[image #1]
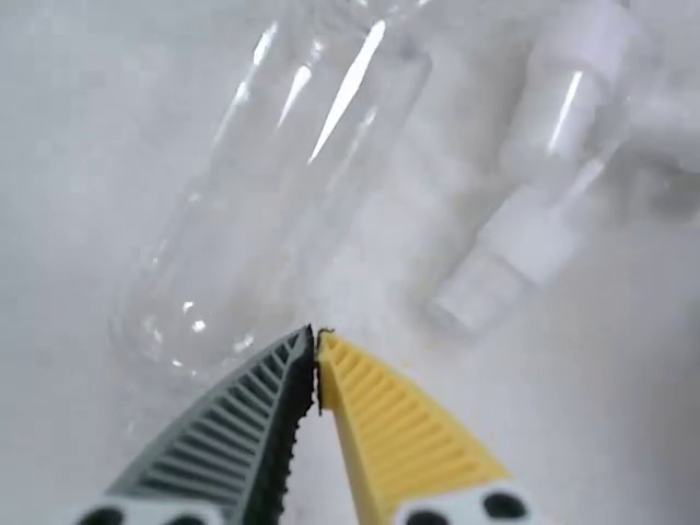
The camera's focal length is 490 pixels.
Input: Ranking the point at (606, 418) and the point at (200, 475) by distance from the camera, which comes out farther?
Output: The point at (606, 418) sits farther back.
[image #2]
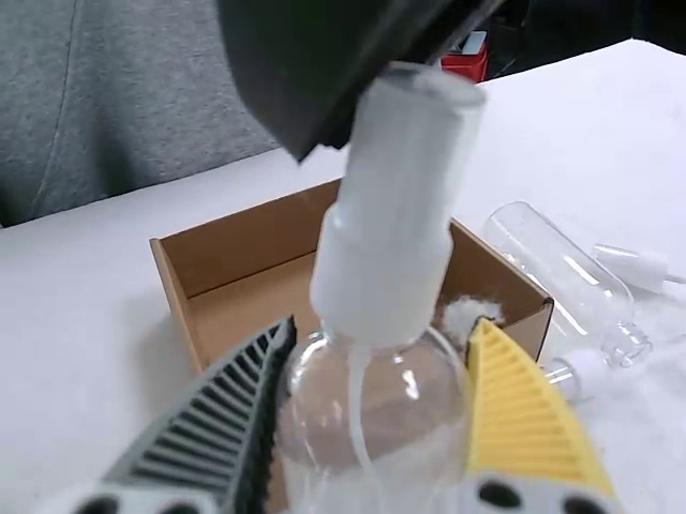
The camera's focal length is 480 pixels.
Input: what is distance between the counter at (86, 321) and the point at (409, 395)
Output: roughly 29.9 cm
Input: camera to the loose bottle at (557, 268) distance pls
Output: Looks like 30.0 cm.
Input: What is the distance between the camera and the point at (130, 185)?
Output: I'd say 45.7 cm.
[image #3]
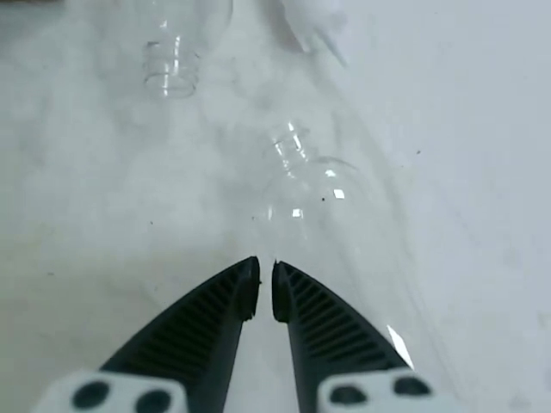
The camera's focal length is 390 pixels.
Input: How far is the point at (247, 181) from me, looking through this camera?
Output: Estimated at 15.9 cm.
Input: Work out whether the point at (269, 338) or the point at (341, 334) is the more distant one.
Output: The point at (269, 338) is farther.
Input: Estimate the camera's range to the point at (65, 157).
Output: About 14.3 cm.
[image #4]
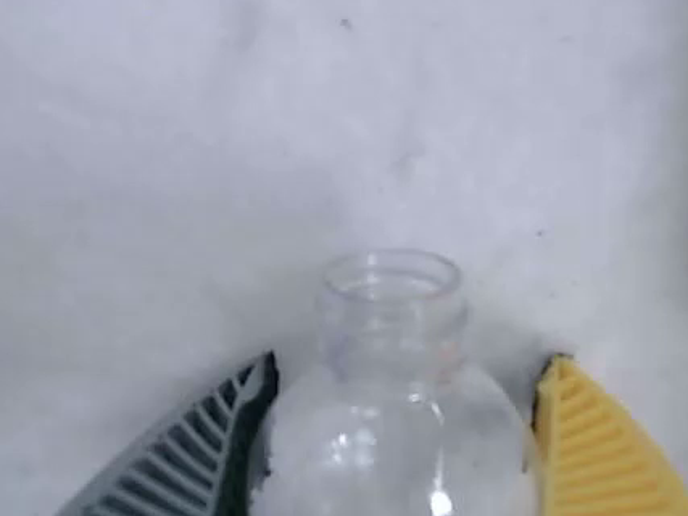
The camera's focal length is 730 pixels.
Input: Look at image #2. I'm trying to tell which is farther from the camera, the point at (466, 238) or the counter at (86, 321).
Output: The farther one is the counter at (86, 321).
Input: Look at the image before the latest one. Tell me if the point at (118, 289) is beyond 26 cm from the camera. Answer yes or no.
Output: no
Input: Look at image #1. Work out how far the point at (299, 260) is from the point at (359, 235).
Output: 1.9 cm or so.
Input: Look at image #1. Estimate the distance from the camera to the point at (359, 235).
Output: 14.7 cm or so.
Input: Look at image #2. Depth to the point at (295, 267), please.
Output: 34.1 cm from the camera.
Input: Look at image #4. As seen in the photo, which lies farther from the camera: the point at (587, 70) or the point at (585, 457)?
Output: Farther: the point at (585, 457)
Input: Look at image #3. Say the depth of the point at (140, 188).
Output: 14.8 cm, roughly.
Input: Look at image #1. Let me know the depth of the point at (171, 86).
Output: The point at (171, 86) sits about 14.2 cm away.
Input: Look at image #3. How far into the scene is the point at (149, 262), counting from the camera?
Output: Approximately 14.4 cm.
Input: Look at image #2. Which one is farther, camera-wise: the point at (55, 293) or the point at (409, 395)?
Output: The point at (55, 293) is further.
